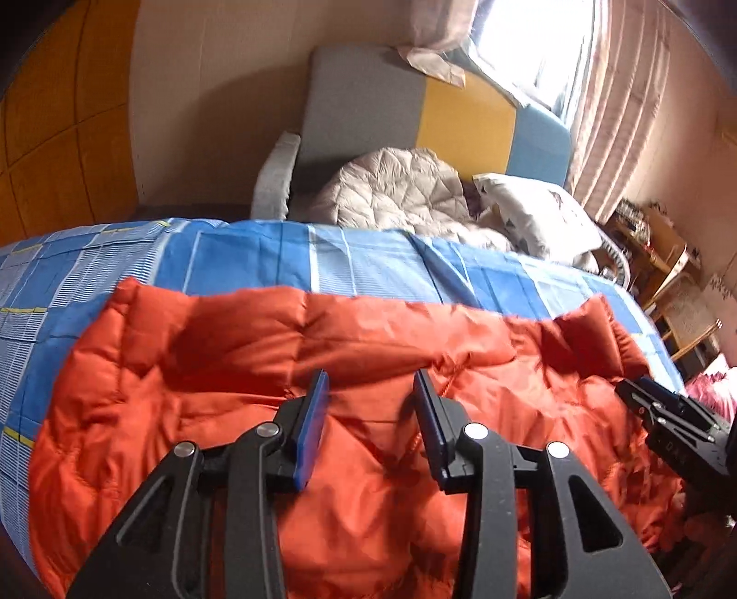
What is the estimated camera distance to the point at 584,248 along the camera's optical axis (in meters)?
0.721

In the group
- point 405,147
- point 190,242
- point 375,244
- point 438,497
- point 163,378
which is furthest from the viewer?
point 405,147

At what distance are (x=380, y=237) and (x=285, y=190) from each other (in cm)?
24.6

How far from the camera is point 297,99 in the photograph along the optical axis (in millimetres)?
915

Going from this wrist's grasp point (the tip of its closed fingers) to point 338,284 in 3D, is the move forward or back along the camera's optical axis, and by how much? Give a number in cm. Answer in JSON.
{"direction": "forward", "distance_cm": 16.0}

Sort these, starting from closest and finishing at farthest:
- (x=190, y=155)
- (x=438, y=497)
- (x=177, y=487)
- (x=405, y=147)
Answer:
(x=177, y=487), (x=438, y=497), (x=405, y=147), (x=190, y=155)

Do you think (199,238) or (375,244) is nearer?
(199,238)

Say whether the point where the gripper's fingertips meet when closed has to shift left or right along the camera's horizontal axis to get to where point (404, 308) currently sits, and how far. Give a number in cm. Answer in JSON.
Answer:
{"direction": "right", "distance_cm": 2.3}

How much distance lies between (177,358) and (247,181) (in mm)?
1272

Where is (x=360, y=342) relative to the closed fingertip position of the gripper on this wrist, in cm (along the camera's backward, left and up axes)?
(-1.1, 0.3, 1.8)

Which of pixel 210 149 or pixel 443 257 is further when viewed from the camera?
pixel 210 149

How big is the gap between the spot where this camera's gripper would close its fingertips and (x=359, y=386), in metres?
0.005

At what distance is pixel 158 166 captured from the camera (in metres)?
1.000

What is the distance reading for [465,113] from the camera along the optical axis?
77.5cm

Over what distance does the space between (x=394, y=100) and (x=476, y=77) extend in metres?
0.343

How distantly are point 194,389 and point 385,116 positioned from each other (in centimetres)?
92.8

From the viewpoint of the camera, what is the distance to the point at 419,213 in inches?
28.74

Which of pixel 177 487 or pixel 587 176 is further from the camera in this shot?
pixel 587 176

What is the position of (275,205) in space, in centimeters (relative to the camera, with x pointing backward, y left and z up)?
(-47.8, 16.8, 19.0)

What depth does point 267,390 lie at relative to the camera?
0.127m

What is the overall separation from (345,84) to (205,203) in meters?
0.915

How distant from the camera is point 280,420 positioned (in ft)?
0.272

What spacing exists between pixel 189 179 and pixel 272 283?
1.277m

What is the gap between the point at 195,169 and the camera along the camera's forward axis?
3.463 feet

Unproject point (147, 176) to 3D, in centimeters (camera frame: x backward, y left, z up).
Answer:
(-102.1, 114.1, 69.0)

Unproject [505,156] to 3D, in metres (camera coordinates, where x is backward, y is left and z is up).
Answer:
(-0.876, -0.529, 0.582)

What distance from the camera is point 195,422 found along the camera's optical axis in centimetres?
10.7
